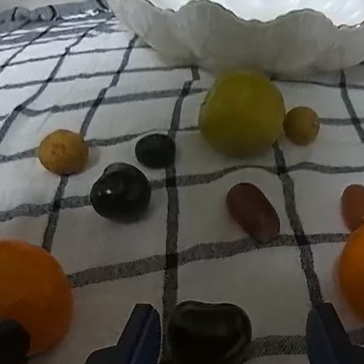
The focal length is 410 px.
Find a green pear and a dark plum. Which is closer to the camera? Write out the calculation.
Green pear: at (241, 110), depth ≈ 20.5 cm
Dark plum: at (207, 332), depth ≈ 12.7 cm
Comparison: 12.7 < 20.5
Closer: dark plum
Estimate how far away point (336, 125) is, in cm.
25.9
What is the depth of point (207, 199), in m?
0.203
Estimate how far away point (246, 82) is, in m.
0.211
